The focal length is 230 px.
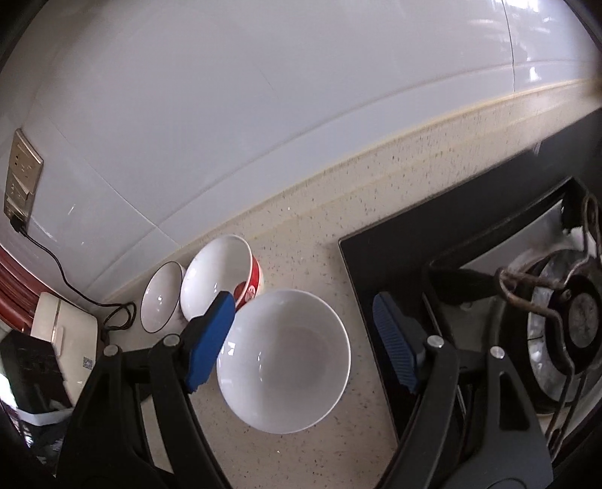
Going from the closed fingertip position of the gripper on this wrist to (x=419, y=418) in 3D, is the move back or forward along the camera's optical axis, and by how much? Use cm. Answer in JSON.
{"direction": "back", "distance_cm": 8.9}

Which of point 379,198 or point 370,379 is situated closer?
point 370,379

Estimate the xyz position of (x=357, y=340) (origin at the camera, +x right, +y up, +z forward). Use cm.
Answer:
(4.3, -8.3, 17.3)

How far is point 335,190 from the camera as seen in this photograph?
0.882 feet

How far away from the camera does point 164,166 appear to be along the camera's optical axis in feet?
0.651

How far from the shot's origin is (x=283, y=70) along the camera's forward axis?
0.519 ft

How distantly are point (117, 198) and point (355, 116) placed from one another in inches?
11.24

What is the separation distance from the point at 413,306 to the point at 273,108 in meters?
0.205

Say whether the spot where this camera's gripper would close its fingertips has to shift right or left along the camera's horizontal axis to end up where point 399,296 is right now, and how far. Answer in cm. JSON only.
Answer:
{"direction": "right", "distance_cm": 7.7}

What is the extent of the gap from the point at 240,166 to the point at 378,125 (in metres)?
0.148

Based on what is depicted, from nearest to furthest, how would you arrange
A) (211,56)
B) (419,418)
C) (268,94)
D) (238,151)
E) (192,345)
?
1. (419,418)
2. (192,345)
3. (211,56)
4. (268,94)
5. (238,151)

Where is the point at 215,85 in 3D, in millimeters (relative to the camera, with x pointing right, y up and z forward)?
(-75, 128, 153)

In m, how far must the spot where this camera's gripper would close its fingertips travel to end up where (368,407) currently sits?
0.098

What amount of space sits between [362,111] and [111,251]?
0.393 m

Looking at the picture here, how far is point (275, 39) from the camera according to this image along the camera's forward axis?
13.4 cm

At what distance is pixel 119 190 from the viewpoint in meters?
0.204

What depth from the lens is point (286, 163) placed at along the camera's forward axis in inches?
9.09

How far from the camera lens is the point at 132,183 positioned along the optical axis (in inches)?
7.99

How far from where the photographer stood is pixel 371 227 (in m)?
0.230

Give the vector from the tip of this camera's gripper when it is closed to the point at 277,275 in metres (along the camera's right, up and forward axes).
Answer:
(-0.031, -0.004, 0.121)

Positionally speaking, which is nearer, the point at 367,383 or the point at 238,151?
the point at 367,383

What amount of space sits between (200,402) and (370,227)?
0.267m

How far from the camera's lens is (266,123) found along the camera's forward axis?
19.3 cm

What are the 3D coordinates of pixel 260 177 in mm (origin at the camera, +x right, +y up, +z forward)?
(-46, 64, 237)

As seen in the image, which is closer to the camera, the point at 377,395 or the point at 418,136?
the point at 377,395

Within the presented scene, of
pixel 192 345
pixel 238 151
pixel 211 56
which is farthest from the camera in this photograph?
pixel 238 151

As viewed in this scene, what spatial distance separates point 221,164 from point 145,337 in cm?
30.9
